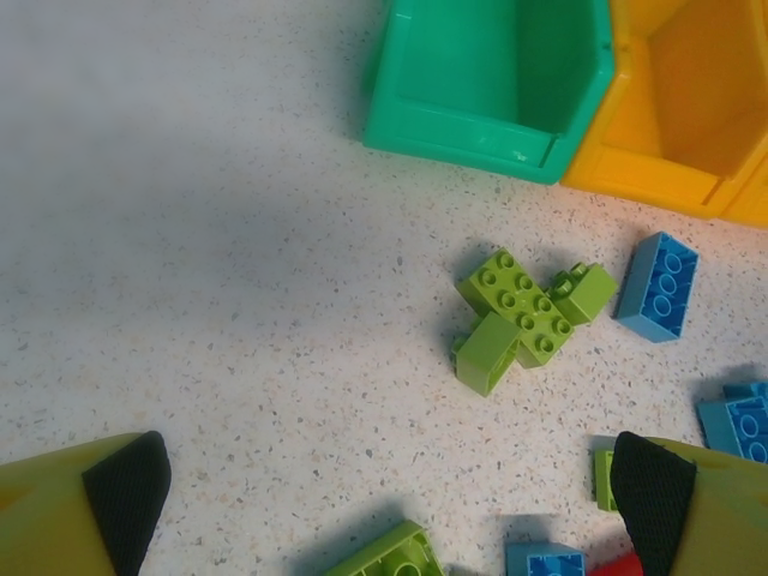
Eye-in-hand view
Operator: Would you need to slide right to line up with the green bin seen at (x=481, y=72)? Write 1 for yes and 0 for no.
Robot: 1
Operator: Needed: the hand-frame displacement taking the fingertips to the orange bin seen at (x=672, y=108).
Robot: About 210mm right, 35mm up and 306mm forward.
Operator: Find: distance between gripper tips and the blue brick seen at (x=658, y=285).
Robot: 260mm, roughly.
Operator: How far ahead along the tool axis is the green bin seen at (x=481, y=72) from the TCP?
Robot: 283mm.
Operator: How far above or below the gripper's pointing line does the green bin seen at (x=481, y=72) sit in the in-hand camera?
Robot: 59mm up in the tool frame.
